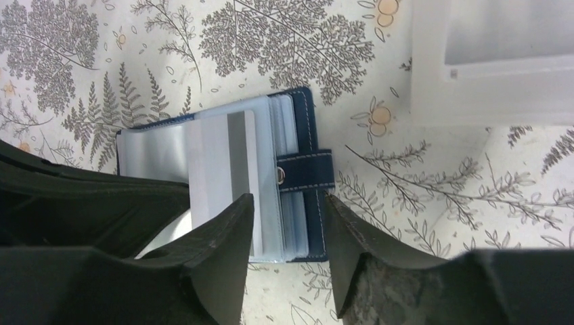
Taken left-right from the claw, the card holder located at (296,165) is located 0.4 cm right.
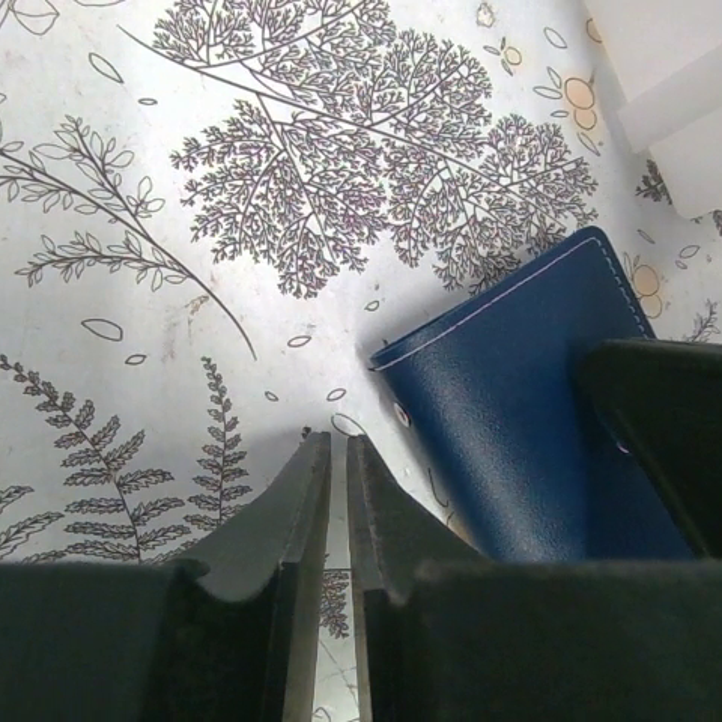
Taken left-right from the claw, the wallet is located 5.2 cm right.
